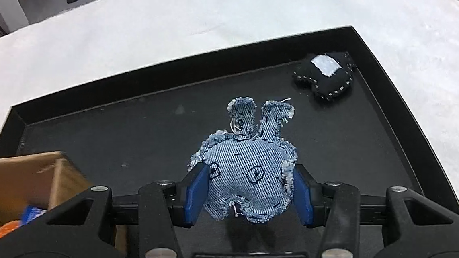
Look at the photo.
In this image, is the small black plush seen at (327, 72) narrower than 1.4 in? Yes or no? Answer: No.
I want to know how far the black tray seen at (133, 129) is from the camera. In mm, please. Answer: 262 mm.
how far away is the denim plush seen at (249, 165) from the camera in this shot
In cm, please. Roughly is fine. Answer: 12 cm.
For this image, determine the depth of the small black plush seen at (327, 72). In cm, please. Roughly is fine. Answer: 26 cm.
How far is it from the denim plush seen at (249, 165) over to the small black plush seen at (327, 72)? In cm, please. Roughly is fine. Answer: 16 cm.
